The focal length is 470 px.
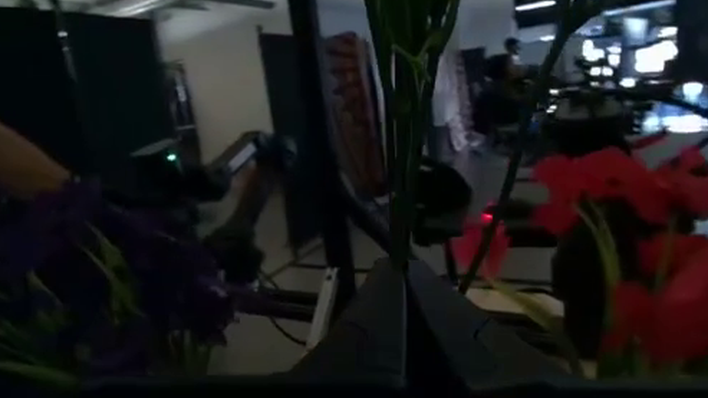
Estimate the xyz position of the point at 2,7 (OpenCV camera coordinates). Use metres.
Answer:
(-1.450, -0.786, 1.915)

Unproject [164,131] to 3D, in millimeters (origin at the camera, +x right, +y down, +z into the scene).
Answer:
(-1028, -365, 2533)

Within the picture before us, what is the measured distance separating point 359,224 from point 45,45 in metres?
2.01

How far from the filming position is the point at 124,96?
2.34m

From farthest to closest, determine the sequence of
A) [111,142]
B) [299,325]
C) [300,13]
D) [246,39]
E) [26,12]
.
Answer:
[246,39] > [111,142] > [26,12] > [299,325] > [300,13]

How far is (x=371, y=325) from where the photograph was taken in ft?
0.24

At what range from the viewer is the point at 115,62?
7.537 ft

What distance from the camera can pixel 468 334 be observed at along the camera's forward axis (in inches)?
2.72

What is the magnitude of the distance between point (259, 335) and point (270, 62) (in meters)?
2.96

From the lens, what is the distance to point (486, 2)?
4519 mm

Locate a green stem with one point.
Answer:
(408,98)

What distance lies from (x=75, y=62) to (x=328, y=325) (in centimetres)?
205.0

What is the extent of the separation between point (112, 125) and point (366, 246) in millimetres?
1988

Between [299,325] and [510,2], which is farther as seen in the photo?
[510,2]

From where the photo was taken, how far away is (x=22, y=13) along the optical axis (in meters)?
1.97

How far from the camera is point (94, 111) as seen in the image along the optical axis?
2.20 meters

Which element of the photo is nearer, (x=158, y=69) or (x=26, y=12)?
(x=26, y=12)

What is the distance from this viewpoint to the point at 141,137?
241.3 cm
